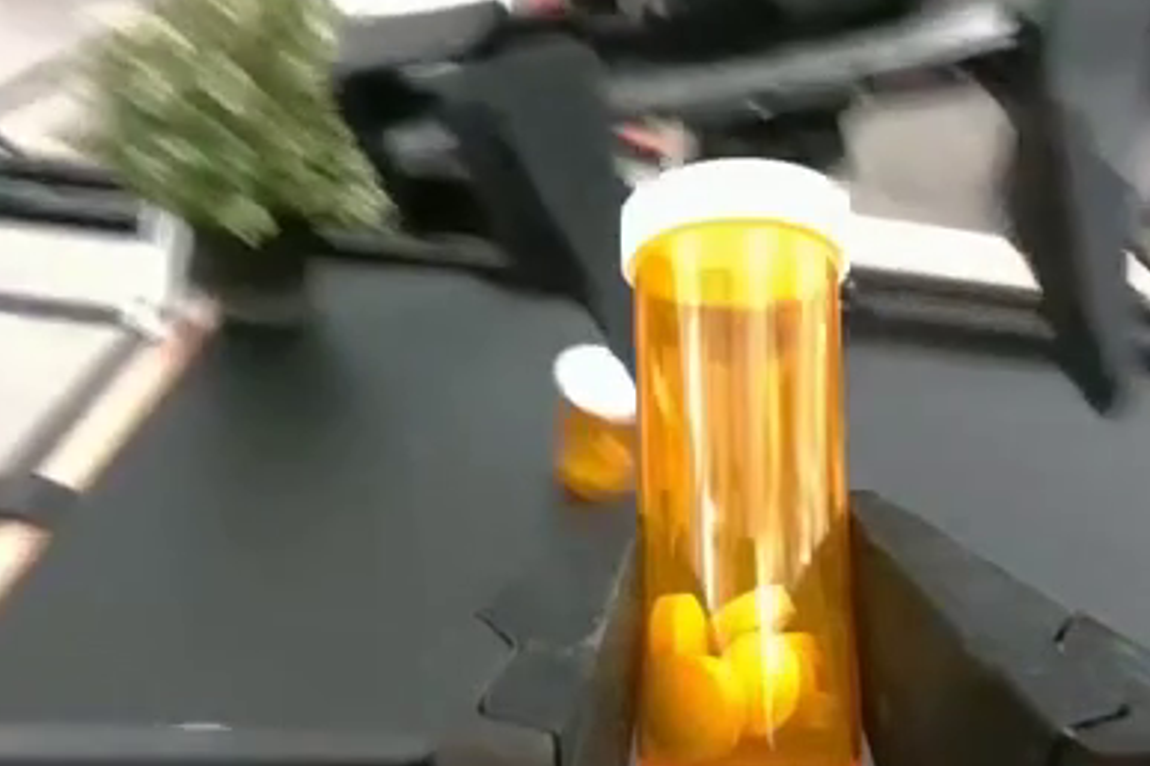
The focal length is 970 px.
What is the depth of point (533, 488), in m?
0.517
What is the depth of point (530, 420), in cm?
56.5
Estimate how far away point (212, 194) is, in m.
0.502
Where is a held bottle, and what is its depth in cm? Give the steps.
Position in the image: (732, 479)
Endpoints: (641, 479), (846, 476)
Size in the image = sqrt((846 - 641)**2 + (479 - 476)**2) = 205 px
Physical size ~ 2.1 cm
Distance from the camera = focal length * physical size / size in the image = 970 * 2.1 / 205 = 9.9 cm
